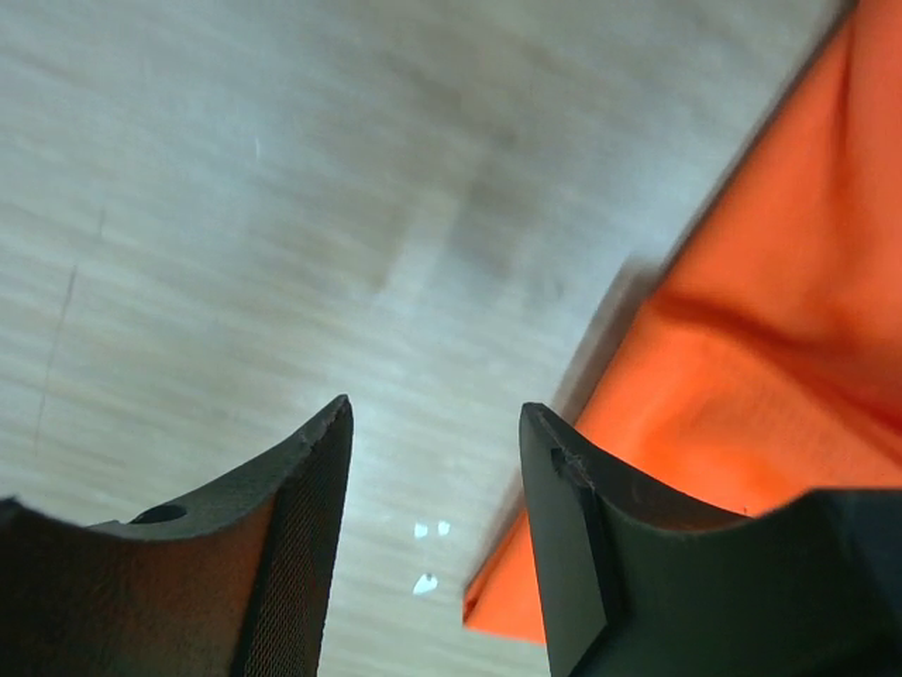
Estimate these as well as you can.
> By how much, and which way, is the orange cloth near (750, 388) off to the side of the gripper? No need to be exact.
Right 9 cm
